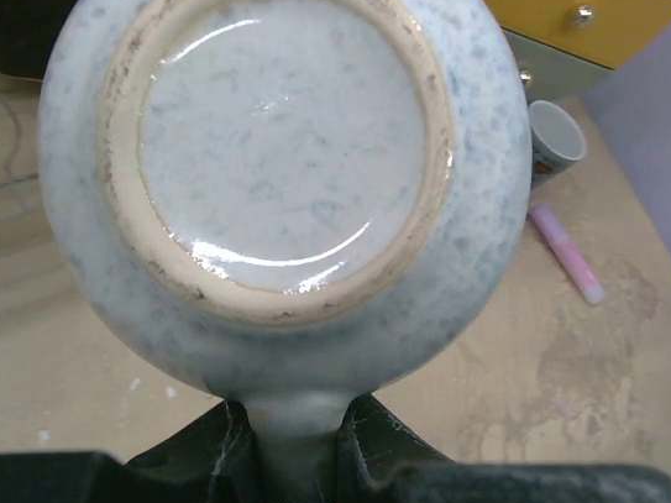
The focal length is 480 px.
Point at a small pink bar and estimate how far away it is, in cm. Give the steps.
Position in the image: (543, 216)
Edges: (535, 205), (599, 301)
Span in pixels = sqrt((599 - 535)**2 + (301 - 205)**2) = 115 px
Physical span ~ 12.0 cm
Distance = focal length * physical span / span in pixels = 480 * 12.0 / 115 = 50.1 cm
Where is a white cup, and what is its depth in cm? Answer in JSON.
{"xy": [556, 134], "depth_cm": 44.6}
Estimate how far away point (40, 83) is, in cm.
34.8
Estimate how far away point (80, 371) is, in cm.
28.7
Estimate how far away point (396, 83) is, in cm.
7.1
